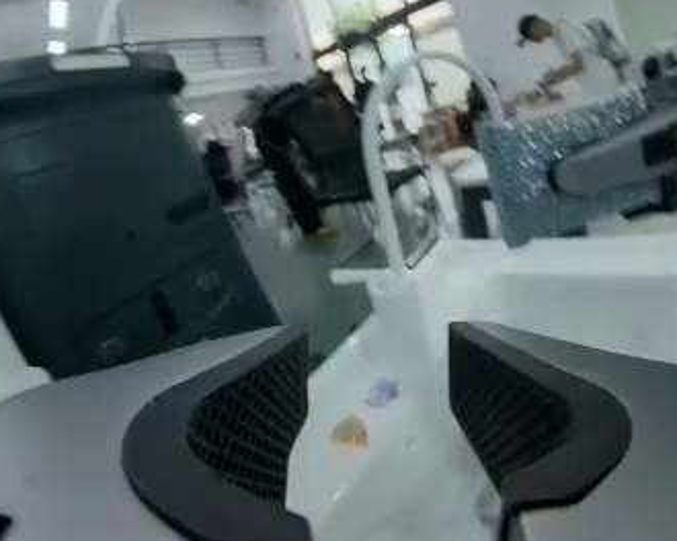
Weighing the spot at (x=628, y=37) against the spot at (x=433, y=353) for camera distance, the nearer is the spot at (x=433, y=353).
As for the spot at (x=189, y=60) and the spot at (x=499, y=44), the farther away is the spot at (x=189, y=60).
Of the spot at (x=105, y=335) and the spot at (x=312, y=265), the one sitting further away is the spot at (x=312, y=265).
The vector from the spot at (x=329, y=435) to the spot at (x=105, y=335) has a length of 0.4 m.
